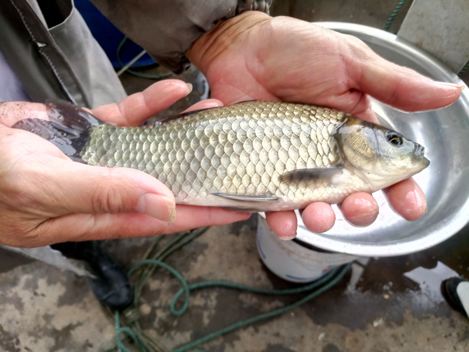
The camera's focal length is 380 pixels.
How far off is the white plastic bucket at pixel column 295, row 256 from the black rubber boot at pixel column 103, row 272? Measure in centimetres. about 52.2 cm
Please tell me the depth of the black rubber boot at pixel column 103, row 272 as seen from the camera. Measure in centimetres. about 104.1 cm
What's the depth to the white plastic bucket at pixel column 295, row 256? Measure in centimetres. about 90.5 cm
Tell me which of the surface at column 259, row 178 and the surface at column 76, row 283 is more distant from the lens. the surface at column 76, row 283
Estimate depth: the surface at column 439, row 65. Measure in centimetres. about 98.4 cm
Estimate depth: the surface at column 244, row 26. Measure in centimetres. about 87.9 cm
